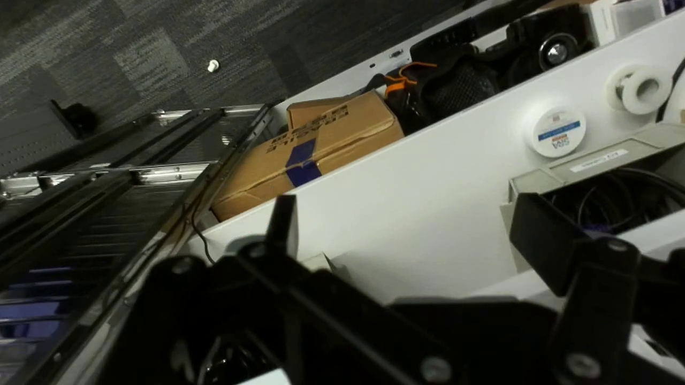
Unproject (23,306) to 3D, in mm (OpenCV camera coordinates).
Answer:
(-311, 114, 377)

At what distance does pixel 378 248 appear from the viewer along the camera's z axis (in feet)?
1.777

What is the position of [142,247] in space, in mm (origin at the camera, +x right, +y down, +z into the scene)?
(-226, 66, 432)

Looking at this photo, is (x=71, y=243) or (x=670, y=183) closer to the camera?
(x=670, y=183)

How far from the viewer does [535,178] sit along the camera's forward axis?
0.456m

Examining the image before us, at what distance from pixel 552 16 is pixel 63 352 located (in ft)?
2.733

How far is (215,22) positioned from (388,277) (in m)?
1.231

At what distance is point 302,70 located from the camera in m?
1.464

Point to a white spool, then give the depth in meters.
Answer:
(558, 132), 0.472 meters

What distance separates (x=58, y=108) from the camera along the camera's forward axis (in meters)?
1.308

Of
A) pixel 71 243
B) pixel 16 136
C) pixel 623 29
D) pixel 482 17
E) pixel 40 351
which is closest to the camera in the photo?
pixel 40 351

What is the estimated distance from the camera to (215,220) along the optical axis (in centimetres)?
62.2

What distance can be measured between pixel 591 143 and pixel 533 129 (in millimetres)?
85

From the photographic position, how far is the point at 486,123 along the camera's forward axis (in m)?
0.487

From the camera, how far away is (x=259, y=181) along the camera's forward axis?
2.069 ft

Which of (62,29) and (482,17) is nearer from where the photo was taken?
(482,17)

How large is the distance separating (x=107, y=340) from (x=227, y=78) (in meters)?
1.262

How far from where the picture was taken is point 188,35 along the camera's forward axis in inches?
55.63
